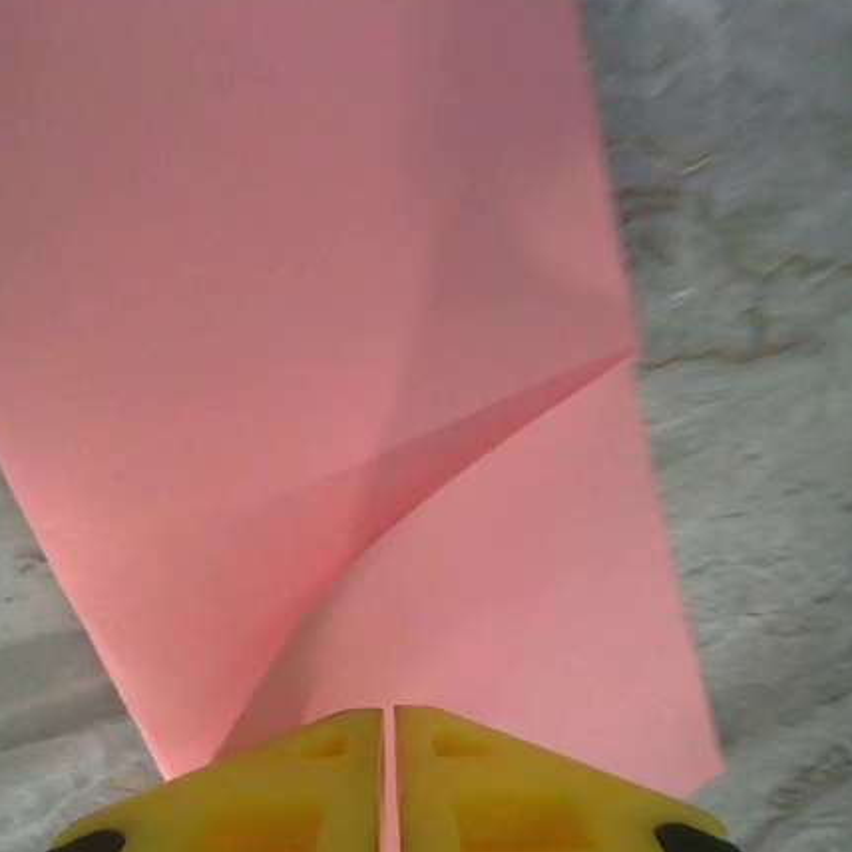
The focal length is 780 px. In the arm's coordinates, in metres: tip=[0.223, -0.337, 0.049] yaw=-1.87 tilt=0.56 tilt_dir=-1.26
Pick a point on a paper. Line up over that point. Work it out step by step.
Paper: pixel (255, 253)
Where the gripper would land: (300, 665)
Offset right in the image ≈ -0.006 m
Offset up in the image ≈ 0.060 m
Image right, in the arm's axes = (cos(yaw), sin(yaw)) = (cos(-1.87), sin(-1.87)) = (-0.295, -0.956)
Image up, in the arm's axes = (-sin(yaw), cos(yaw)) = (0.956, -0.295)
Move = offset right * image right + offset up * image up = -0.006 * (-0.295, -0.956) + 0.060 * (0.956, -0.295) = (0.059, -0.012) m
New position = tip + move = (0.223, -0.337) + (0.059, -0.012) = (0.282, -0.349) m
Distance to move = sqrt(0.059^2 + (-0.012)^2) = 0.060 m
Lined up before the move (within 0.02 m)? 0.060 >= 0.02, so no
